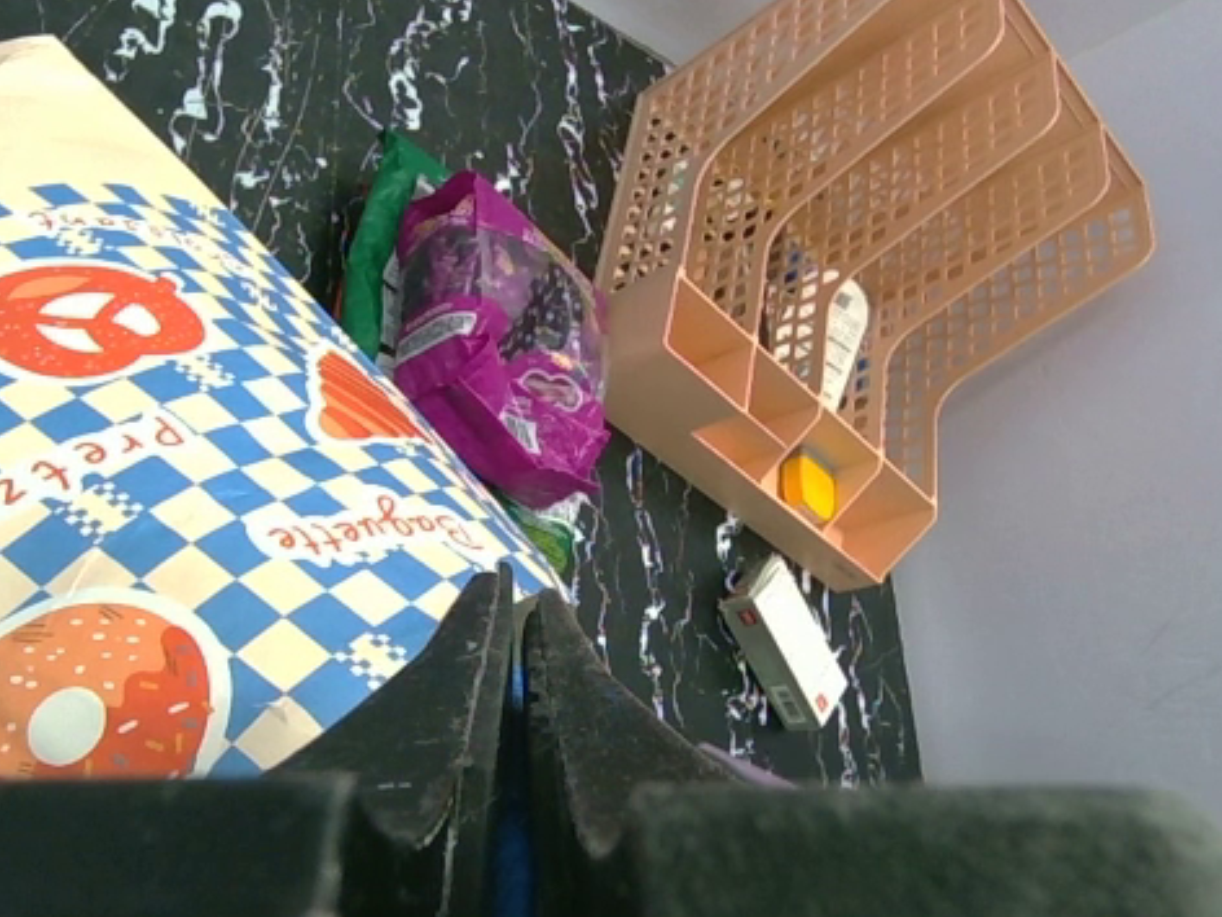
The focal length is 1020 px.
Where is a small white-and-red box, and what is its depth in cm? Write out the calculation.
Location: (783, 641)
Opposite edges: (746, 574), (826, 722)
Apparent size = √((826 - 746)² + (722 - 574)²) = 168 px
Actual size ≈ 12.3 cm
Distance = focal length × actual size / apparent size = 1020 × 12.3 / 168 = 74.7 cm
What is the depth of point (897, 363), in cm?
89.1
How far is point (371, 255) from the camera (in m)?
0.559
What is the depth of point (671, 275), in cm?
66.9
